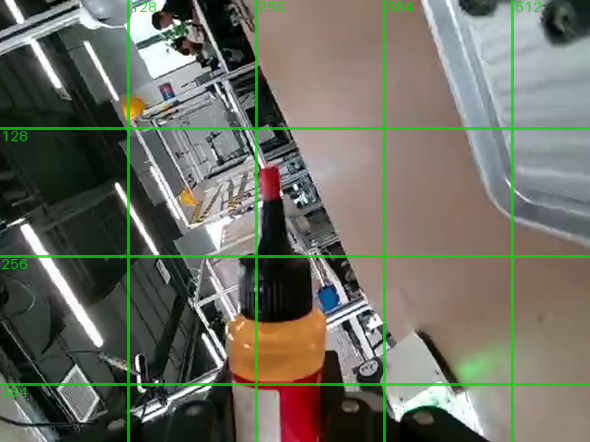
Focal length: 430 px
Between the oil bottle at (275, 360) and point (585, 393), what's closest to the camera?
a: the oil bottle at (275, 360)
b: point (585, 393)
a
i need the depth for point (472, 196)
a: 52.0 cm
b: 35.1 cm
b
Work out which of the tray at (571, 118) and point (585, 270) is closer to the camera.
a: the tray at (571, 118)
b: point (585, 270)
a
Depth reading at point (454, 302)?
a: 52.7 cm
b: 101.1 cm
a
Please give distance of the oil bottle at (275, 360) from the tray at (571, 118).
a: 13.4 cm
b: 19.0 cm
b
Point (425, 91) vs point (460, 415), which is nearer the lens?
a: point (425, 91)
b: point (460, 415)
a
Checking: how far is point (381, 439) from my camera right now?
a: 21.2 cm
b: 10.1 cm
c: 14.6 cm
b
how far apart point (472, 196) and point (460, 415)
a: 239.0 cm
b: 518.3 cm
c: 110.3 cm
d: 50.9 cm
d
